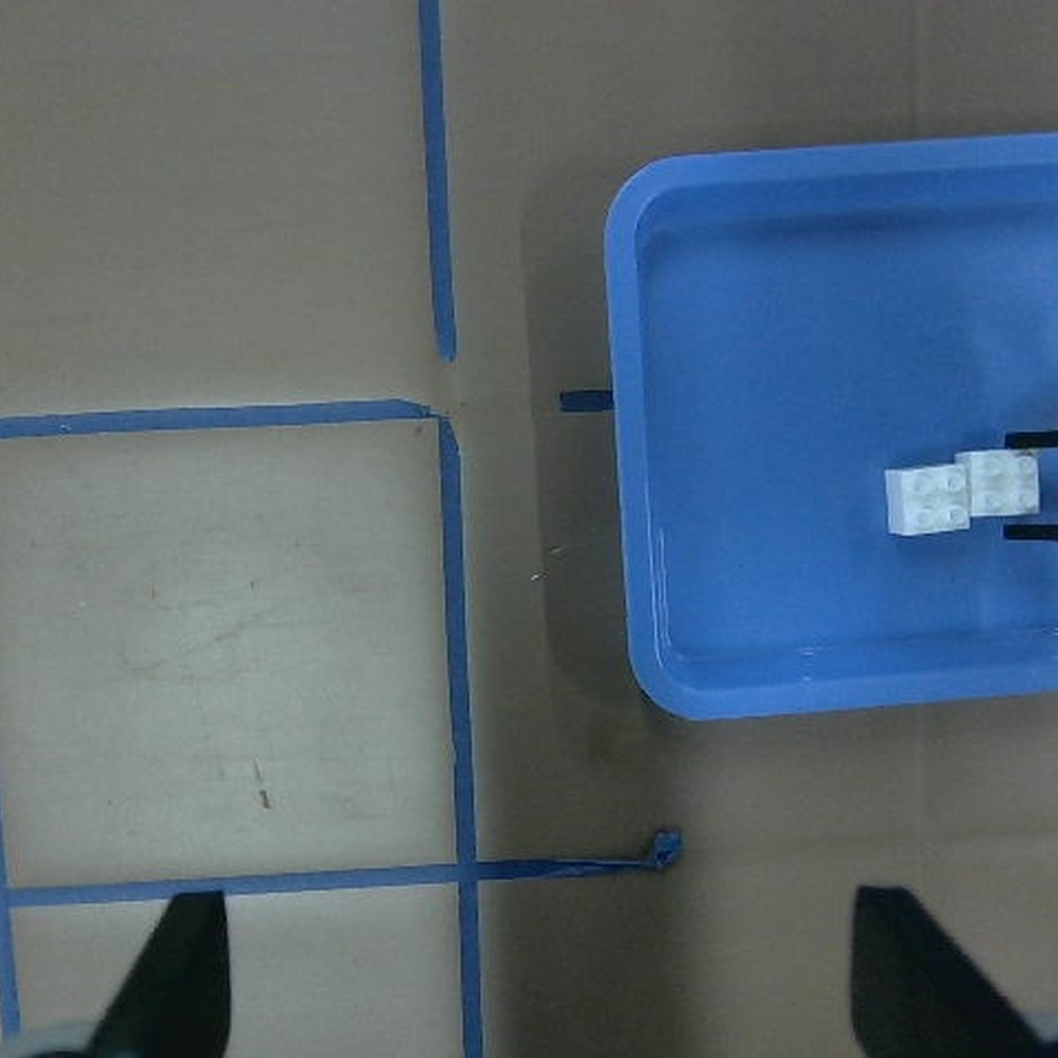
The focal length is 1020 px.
**Question:** how far away is the block seen at (929,497) from the camera in this shot
Use cm.
**Answer:** 49.9

**Question:** How wide is the block seen at (929,497) from the gripper's point of view (cm)?
**Answer:** 3.7

**Question:** how far apart the block seen at (929,497) and the blue tray seen at (840,314)
Use cm.
**Answer:** 10.0

